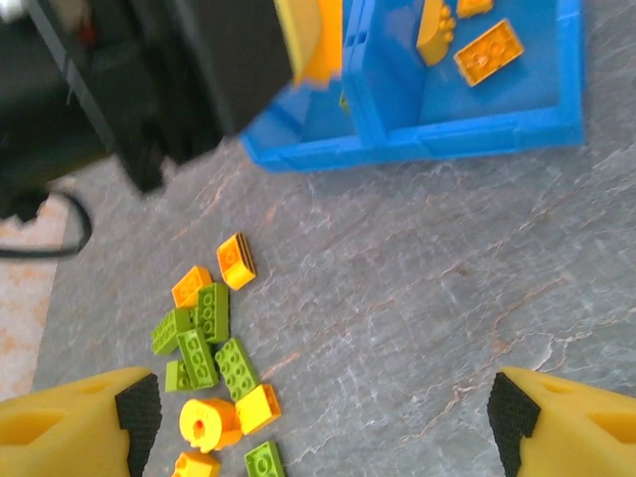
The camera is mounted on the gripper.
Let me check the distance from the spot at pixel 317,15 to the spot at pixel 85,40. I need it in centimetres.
9.4cm
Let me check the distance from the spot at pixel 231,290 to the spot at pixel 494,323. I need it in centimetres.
29.2cm
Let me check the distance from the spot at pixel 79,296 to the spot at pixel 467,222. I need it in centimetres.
65.1cm
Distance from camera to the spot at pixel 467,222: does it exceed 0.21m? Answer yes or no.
Yes
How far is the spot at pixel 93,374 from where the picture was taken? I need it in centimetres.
58.7cm
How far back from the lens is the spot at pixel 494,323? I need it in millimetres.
300mm
